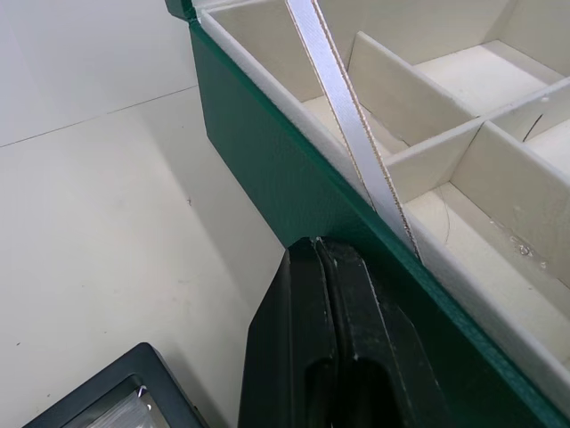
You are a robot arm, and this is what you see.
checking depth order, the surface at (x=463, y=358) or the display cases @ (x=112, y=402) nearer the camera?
surface at (x=463, y=358)
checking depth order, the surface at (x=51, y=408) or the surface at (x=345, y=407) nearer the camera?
surface at (x=345, y=407)
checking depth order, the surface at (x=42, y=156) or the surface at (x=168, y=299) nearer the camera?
surface at (x=168, y=299)
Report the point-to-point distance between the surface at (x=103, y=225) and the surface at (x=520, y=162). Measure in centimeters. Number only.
16.7
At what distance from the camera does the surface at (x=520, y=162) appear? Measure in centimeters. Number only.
12.9
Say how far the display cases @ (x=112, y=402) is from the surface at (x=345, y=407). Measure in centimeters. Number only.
7.3
